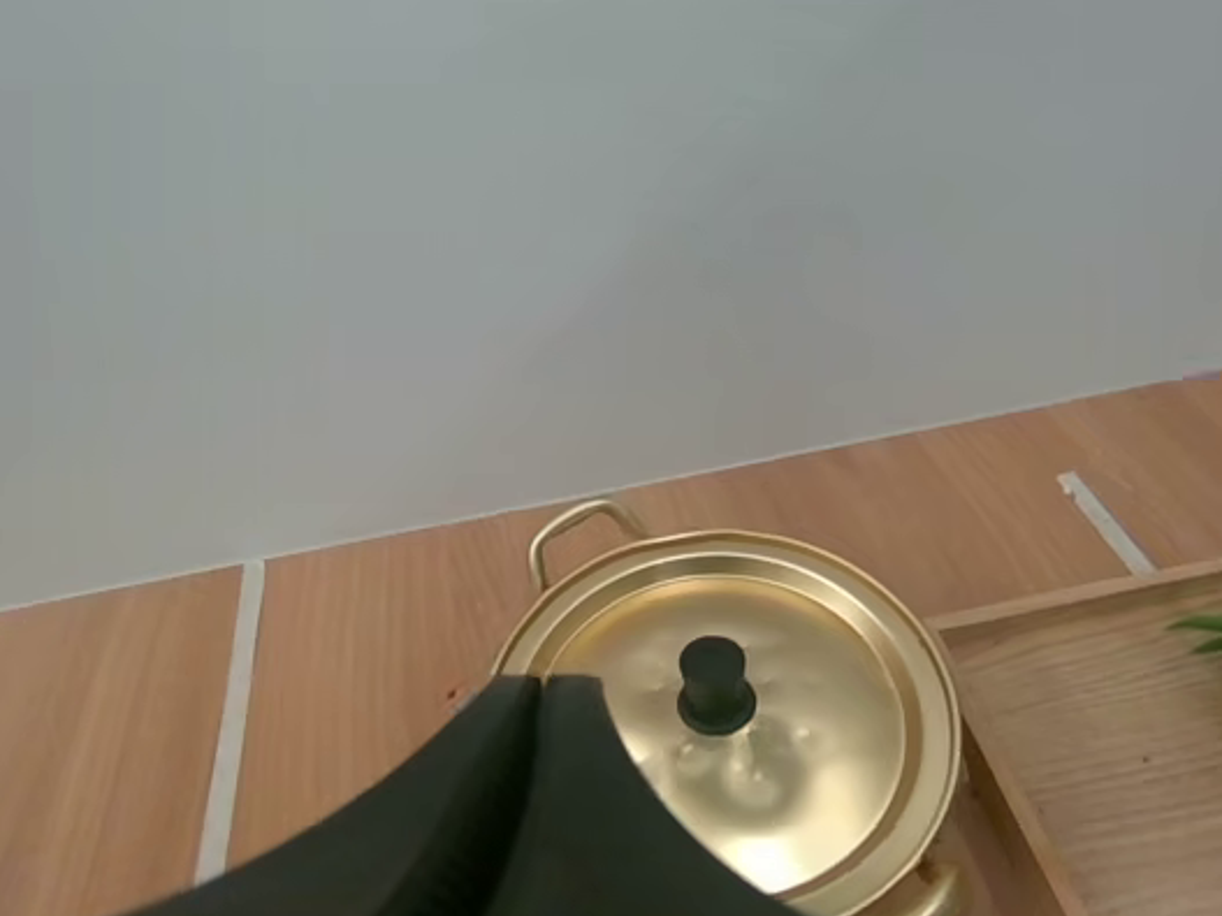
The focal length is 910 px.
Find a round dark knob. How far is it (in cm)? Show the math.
Location: (715, 701)
Opposite edges: (716, 636), (716, 733)
Apparent size = 733 - 636 = 97 px
Actual size ~ 3.4 cm
Distance = focal length * actual size / apparent size = 910 * 3.4 / 97 = 31.9 cm
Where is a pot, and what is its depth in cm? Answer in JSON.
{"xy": [777, 694], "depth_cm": 32.7}
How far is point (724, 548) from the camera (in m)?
0.39
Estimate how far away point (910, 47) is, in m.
0.40
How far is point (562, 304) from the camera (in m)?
0.46
